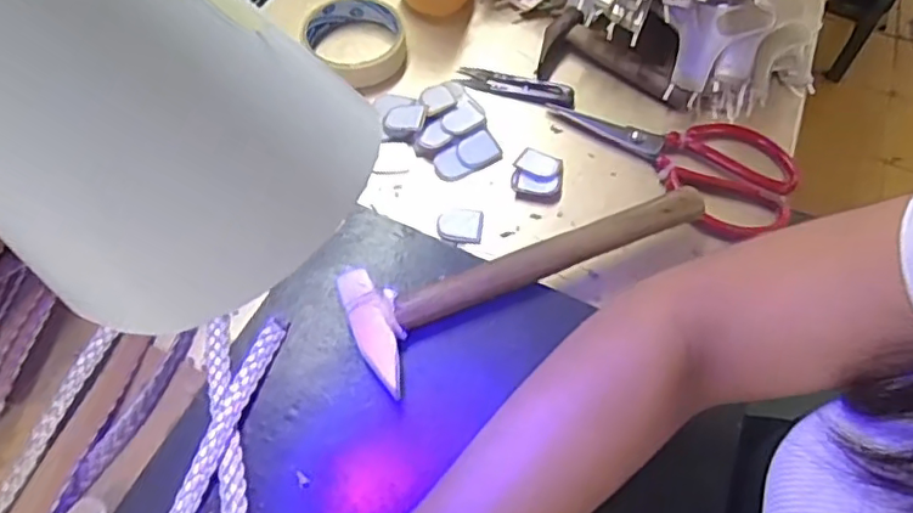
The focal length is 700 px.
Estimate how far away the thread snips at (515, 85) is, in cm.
58.9
